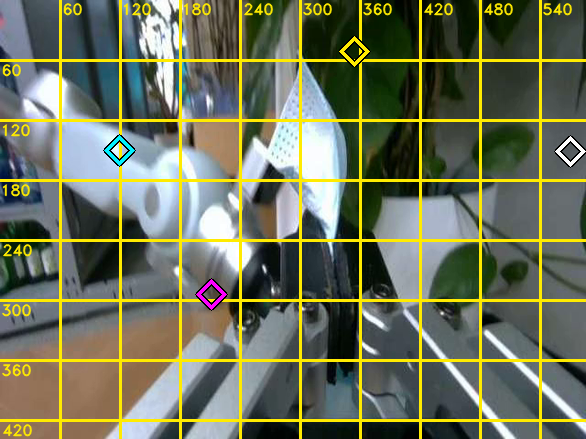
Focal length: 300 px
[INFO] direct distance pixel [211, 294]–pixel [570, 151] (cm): 80.5
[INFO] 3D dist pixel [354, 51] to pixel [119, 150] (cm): 34.3
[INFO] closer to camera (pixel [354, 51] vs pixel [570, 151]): pixel [354, 51]
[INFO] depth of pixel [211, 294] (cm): 29.4
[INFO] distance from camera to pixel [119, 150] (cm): 33.9
